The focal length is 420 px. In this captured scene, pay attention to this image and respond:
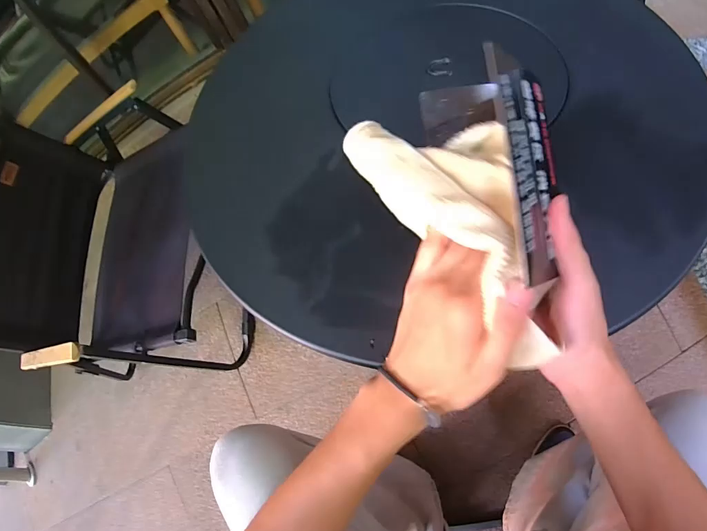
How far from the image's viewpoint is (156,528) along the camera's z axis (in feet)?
2.937

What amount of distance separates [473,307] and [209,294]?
3.018 feet

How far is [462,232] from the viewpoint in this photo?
24.4 centimetres

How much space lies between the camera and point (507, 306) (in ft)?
0.773

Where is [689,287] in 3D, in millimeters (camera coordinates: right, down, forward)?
(744, 27, 733)

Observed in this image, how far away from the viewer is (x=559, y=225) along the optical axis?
0.243m

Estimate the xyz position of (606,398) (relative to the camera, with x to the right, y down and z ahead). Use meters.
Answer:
(0.175, 0.092, 0.248)

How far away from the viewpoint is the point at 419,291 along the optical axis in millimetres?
286

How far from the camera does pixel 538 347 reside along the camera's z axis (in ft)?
0.802

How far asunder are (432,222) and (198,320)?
887mm

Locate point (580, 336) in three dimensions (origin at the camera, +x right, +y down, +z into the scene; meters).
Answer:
(0.148, 0.045, 0.247)

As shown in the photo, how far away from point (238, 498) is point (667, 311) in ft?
2.926

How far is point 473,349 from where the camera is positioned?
0.801 feet

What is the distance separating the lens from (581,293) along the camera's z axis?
0.243m

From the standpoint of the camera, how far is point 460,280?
0.259 m
